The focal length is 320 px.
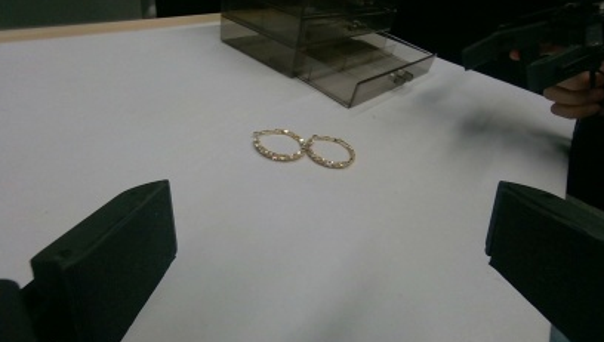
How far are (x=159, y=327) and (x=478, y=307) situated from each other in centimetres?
17.6

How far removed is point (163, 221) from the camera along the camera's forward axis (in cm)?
8.2

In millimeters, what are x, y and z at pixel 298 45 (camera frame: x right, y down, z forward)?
(-4, -141, 358)

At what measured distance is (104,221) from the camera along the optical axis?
6.7 centimetres

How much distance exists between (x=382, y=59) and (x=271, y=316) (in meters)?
0.440

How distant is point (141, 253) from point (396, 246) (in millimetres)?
174

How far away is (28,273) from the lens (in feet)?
0.509

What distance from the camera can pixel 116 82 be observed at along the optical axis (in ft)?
0.991

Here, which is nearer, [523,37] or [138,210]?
[138,210]

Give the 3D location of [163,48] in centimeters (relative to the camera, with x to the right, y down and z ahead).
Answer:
(-16.6, -14.7, 38.2)

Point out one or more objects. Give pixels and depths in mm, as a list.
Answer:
- earrings [304, 148]: 277 mm

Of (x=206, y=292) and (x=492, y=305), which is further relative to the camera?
(x=492, y=305)

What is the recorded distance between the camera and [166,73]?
0.335 metres

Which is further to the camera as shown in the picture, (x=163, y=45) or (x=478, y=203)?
(x=163, y=45)

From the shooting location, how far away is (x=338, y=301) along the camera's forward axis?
17.5cm

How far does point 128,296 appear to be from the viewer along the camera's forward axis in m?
0.069

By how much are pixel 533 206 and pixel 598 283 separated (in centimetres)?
1.9

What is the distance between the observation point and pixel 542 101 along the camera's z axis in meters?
0.493
